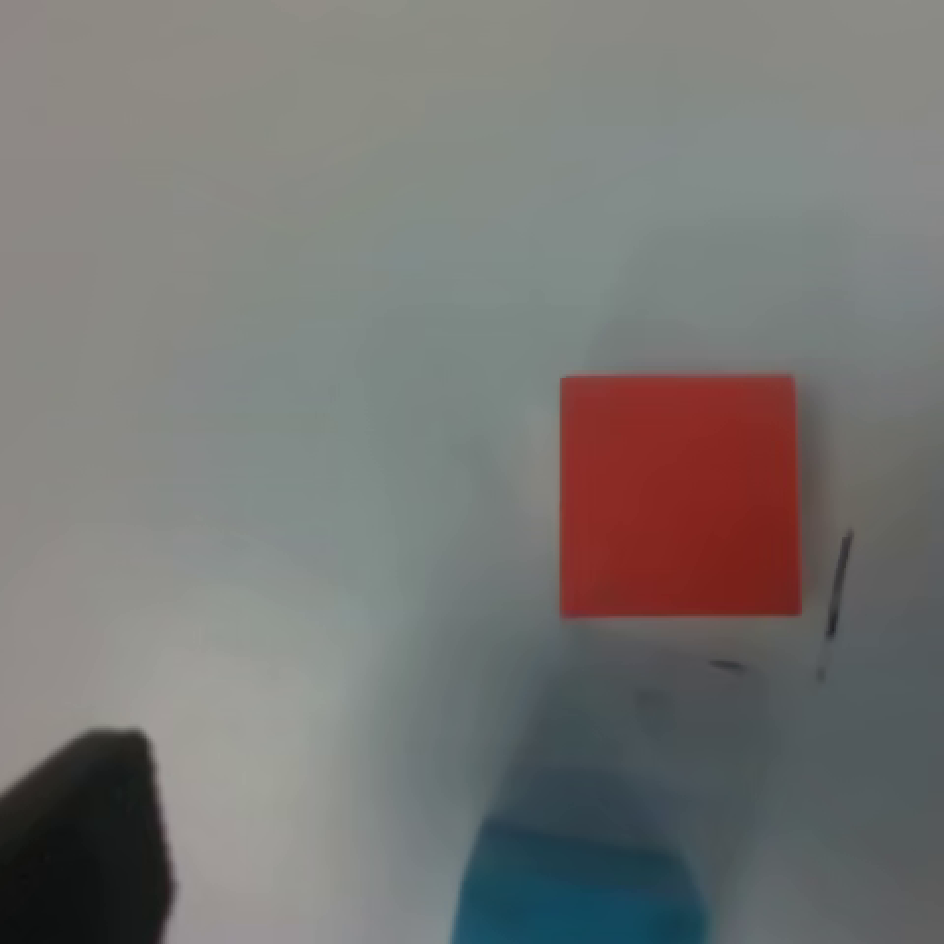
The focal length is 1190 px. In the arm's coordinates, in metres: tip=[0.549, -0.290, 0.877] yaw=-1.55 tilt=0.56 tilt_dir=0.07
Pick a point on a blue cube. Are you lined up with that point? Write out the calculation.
Blue cube: pixel (583, 885)
Spot straight below the gripper: (566, 725)
Gap right in the image ≈ 0.003 m
Gap up in the image ≈ -0.023 m
Image right, in the arm's axes = (cos(yaw), sin(yaw)) = (cos(-1.55), sin(-1.55)) = (0.021, -1.000)
Image up, in the arm's axes = (-sin(yaw), cos(yaw)) = (1.000, 0.021)
Move = gap right × image right + gap up × image up = 0.003 × (0.021, -1.000) + (-0.023) × (1.000, 0.021) = (-0.023, -0.003) m
New position = tip + move = (0.549, -0.290) + (-0.023, -0.003) = (0.526, -0.293) m
Length of the move = √((-0.023)² + (-0.003)²) = 0.023 m
Lined up (within 0.02 m)? 0.023 ≥ 0.02, so no
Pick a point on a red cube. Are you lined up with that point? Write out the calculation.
Red cube: pixel (679, 498)
Spot straight below the gripper: (566, 725)
Gap right in the image ≈ 0.019 m
Gap up in the image ≈ 0.038 m
Image right, in the arm's axes = (cos(yaw), sin(yaw)) = (cos(-1.55), sin(-1.55)) = (0.021, -1.000)
Image up, in the arm's axes = (-sin(yaw), cos(yaw)) = (1.000, 0.021)
Move = gap right × image right + gap up × image up = 0.019 × (0.021, -1.000) + 0.038 × (1.000, 0.021) = (0.038, -0.018) m
New position = tip + move = (0.549, -0.290) + (0.038, -0.018) = (0.587, -0.308) m
Length of the move = √(0.038² + (-0.018)²) = 0.042 m
Lined up (within 0.02 m)? 0.042 ≥ 0.02, so no
